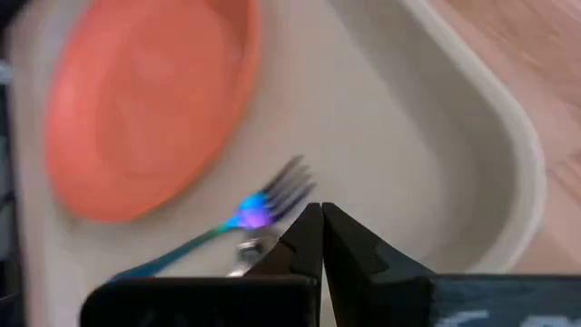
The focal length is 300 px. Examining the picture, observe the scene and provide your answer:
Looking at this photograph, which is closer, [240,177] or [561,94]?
[561,94]

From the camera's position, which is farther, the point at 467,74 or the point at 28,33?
the point at 28,33

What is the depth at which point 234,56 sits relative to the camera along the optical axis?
0.798 feet

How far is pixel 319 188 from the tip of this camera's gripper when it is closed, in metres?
0.078

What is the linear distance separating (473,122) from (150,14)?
314 millimetres

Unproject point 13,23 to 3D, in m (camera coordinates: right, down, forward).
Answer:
(-0.477, -0.237, 0.493)

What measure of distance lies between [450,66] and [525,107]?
4.4 cm

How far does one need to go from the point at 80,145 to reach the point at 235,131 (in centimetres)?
17.8

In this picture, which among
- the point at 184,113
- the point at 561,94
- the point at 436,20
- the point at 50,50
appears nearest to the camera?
the point at 561,94

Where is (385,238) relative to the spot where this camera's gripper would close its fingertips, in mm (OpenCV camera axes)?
(39, 23, 53)

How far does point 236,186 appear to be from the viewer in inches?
8.53

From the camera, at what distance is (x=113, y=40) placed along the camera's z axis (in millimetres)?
308

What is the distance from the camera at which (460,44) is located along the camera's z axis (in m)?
0.169

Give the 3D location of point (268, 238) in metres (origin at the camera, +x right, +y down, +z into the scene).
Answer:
(-0.018, 0.049, 0.194)

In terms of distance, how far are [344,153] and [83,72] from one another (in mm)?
297

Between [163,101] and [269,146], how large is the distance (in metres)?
0.125

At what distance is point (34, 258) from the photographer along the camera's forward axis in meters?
0.315

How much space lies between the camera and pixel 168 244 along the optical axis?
0.233 meters

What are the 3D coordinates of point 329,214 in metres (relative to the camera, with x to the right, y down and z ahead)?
(0.011, 0.016, 0.092)

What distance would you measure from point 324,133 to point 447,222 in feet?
0.291

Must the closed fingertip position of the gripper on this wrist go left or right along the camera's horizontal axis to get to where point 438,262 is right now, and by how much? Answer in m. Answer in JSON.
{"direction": "right", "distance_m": 0.062}

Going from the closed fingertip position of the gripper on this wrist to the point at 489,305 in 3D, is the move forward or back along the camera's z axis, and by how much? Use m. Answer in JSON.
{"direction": "back", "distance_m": 0.075}

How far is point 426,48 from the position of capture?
17.8 cm

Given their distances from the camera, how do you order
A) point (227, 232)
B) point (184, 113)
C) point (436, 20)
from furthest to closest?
point (184, 113)
point (227, 232)
point (436, 20)

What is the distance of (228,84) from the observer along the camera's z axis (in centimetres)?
23.9

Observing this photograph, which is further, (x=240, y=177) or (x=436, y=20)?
(x=240, y=177)

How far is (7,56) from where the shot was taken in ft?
1.564
